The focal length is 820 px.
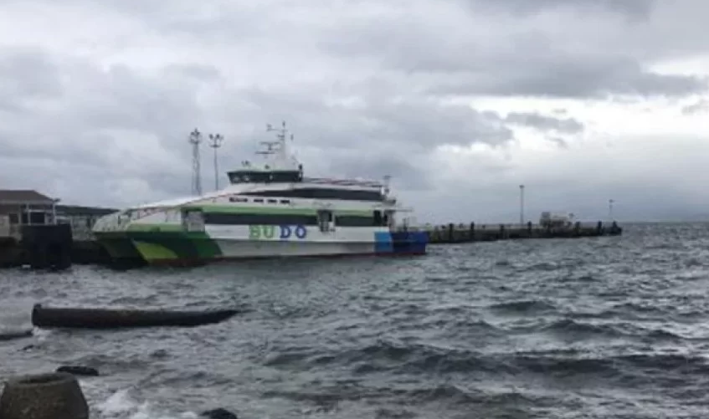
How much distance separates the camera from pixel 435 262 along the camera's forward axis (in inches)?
2351

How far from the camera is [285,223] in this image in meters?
55.5

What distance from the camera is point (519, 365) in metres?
17.8

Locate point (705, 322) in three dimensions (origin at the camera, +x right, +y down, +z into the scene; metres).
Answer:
(10.12, 3.26, 23.80)

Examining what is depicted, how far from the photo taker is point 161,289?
126ft

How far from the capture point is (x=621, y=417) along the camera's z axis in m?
13.4

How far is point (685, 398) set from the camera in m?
14.6

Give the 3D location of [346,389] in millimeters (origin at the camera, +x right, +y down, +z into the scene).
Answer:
(-146, 3496, 16121)

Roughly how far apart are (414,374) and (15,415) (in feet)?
27.2

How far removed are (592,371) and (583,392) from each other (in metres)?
1.74

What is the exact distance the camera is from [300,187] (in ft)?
186

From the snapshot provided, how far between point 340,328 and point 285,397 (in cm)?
872

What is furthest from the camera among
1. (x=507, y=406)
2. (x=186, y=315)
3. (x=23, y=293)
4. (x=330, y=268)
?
(x=330, y=268)

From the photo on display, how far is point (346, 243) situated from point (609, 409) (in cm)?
4507

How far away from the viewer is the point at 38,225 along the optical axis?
5435 centimetres

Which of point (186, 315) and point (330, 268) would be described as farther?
point (330, 268)

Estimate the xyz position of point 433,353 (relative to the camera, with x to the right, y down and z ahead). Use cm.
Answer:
(181, 331, 1906)

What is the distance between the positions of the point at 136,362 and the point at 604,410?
1059 cm

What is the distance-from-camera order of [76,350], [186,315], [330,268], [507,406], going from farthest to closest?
[330,268] > [186,315] > [76,350] > [507,406]

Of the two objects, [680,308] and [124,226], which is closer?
[680,308]

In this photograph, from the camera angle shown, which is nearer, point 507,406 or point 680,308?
point 507,406

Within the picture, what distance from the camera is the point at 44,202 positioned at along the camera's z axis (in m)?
78.8

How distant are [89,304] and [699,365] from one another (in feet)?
73.2
